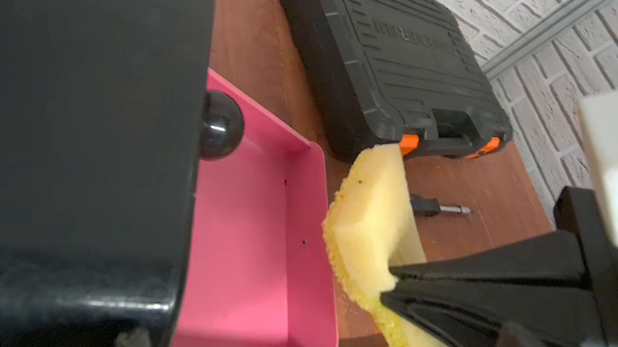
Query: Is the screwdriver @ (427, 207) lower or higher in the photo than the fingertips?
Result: higher
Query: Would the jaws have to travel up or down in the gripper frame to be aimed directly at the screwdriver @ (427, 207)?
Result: down
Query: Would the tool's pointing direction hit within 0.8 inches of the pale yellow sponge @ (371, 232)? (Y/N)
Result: N
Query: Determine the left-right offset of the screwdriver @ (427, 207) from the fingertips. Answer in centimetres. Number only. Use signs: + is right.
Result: 12.4
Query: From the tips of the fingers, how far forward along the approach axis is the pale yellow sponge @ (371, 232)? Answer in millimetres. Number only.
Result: 69
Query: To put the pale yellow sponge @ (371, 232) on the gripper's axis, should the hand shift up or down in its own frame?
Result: down
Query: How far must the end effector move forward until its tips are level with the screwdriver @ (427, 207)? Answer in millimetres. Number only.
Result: 311
